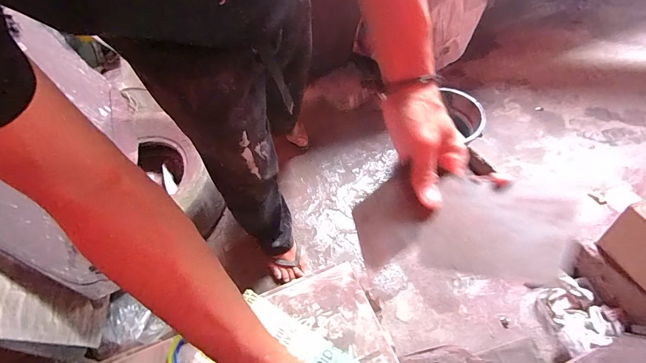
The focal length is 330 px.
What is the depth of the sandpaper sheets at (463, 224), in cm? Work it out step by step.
Edges: (352, 215), (576, 234)
Actual size ~ 22.1 cm
Size in pixels = sqrt((576 - 352)**2 + (234 - 215)**2) = 225 px
Distance from the camera = focal length * actual size / size in pixels = 330 * 22.1 / 225 = 32.4 cm
